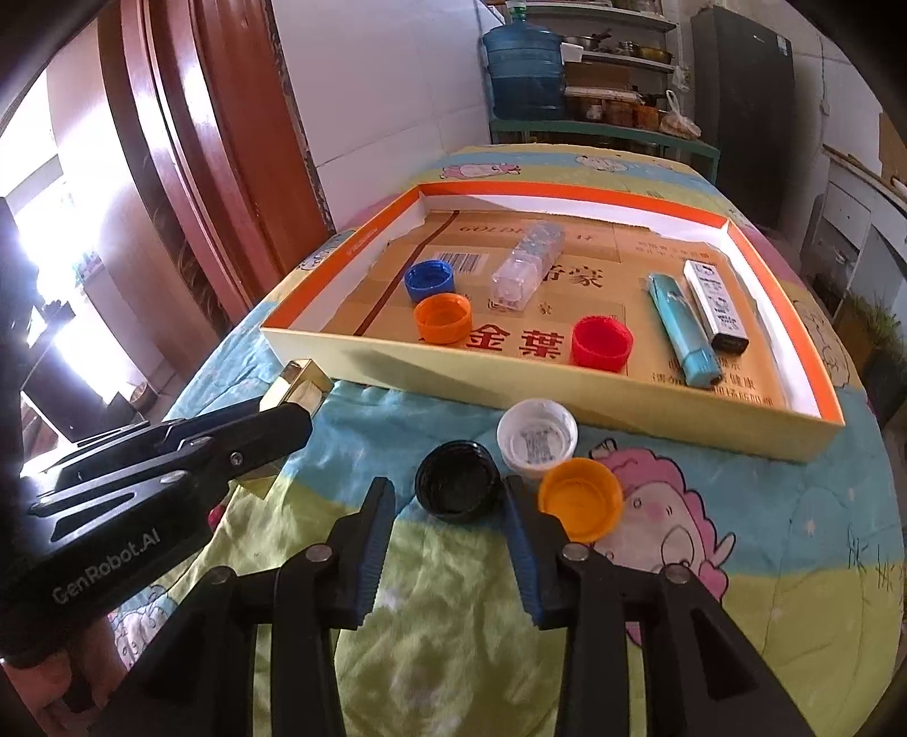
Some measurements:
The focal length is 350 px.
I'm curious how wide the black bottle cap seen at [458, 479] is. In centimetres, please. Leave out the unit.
3.0

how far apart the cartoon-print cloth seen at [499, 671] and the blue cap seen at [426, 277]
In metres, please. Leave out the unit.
0.210

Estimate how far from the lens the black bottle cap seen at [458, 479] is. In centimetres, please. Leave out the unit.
12.2

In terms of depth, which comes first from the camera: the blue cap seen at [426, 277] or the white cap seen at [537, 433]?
white cap

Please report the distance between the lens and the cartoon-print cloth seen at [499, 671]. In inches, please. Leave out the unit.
3.4

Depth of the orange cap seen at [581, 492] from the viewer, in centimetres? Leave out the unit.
11.6

